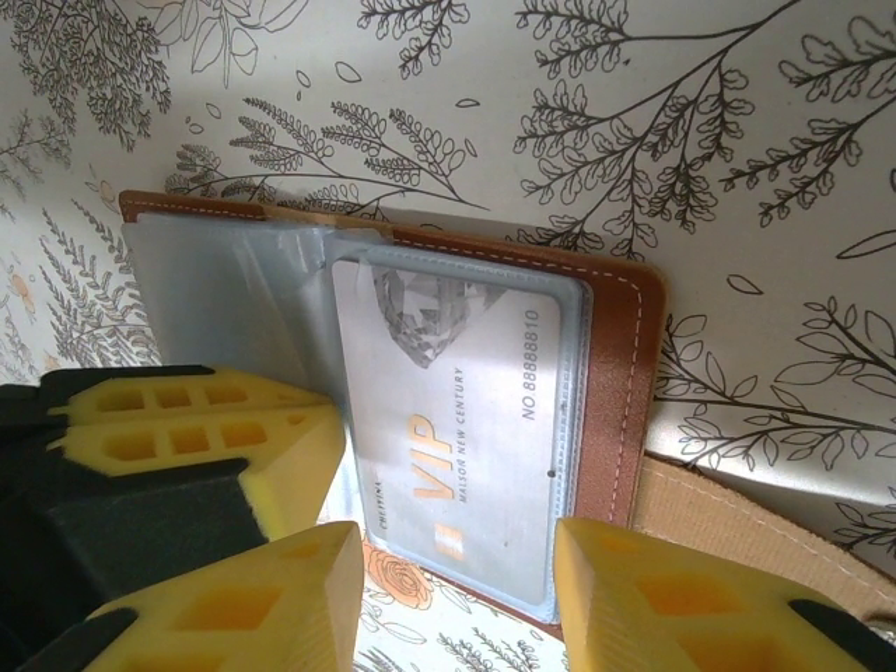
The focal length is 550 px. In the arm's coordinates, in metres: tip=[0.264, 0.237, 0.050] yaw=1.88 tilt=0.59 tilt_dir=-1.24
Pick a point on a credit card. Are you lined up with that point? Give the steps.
Credit card: pixel (462, 394)
Going straight down, the gripper lands at: (536, 450)
Gap right in the picture ≈ -0.017 m
Gap up in the picture ≈ 0.010 m
Picture right, in the arm's axes = (cos(yaw), sin(yaw)) = (cos(1.88), sin(1.88)) = (-0.304, 0.953)
Picture up, in the arm's axes = (-sin(yaw), cos(yaw)) = (-0.953, -0.304)
Move = gap right × picture right + gap up × picture up = -0.017 × (-0.304, 0.953) + 0.010 × (-0.953, -0.304) = (-0.004, -0.019) m
Goal = tip + move = (0.264, 0.237) + (-0.004, -0.019) = (0.260, 0.218) m
Distance to move = √((-0.004)² + (-0.019)²) = 0.019 m
Lined up (within 0.02 m)? 0.019 < 0.02, so yes
